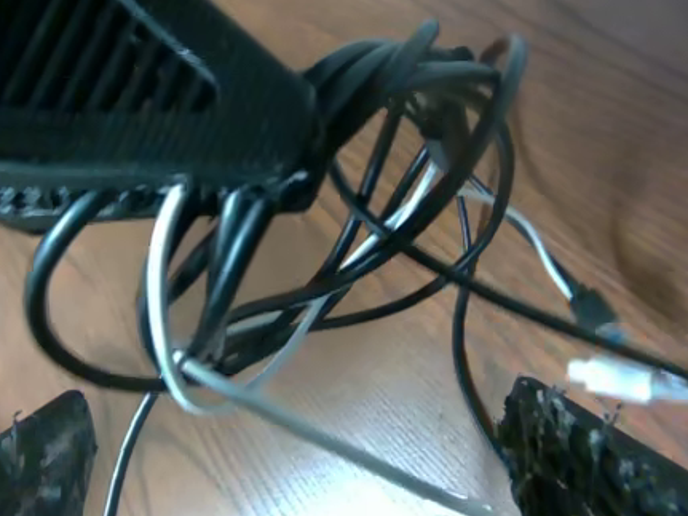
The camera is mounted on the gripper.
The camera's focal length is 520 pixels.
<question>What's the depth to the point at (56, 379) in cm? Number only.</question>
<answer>48.1</answer>
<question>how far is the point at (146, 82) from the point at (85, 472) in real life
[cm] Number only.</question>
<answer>7.0</answer>
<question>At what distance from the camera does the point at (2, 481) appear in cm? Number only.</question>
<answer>6.3</answer>
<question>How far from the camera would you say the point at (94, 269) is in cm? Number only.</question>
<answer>50.3</answer>
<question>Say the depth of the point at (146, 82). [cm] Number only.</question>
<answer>8.2</answer>
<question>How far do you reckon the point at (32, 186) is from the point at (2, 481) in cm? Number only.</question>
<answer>4.5</answer>
